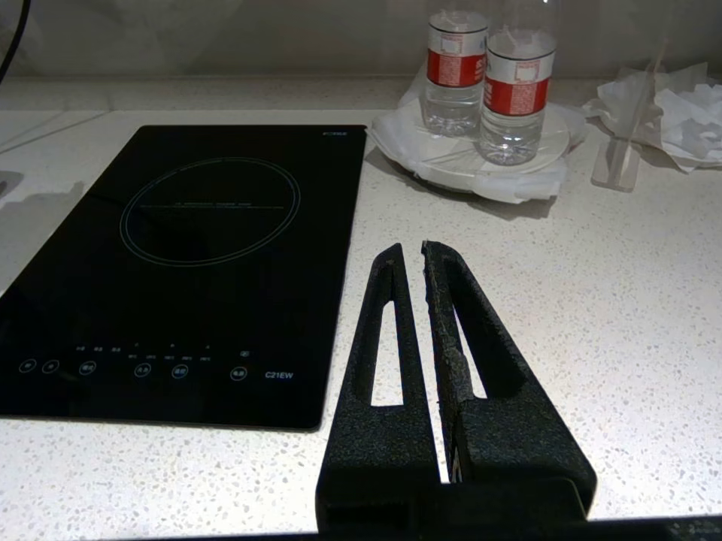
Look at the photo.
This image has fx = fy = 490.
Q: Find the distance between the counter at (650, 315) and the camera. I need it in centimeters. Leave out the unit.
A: 40.0
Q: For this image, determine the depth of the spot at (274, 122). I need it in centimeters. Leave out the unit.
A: 65.0
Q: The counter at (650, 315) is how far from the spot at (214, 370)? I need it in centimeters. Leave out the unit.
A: 36.3
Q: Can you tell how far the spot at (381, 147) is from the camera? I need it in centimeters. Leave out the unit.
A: 55.0
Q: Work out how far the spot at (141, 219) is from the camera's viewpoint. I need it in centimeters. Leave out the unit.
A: 52.3
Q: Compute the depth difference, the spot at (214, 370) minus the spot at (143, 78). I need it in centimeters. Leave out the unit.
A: -31.6
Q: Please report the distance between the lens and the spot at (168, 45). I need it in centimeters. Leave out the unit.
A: 66.1
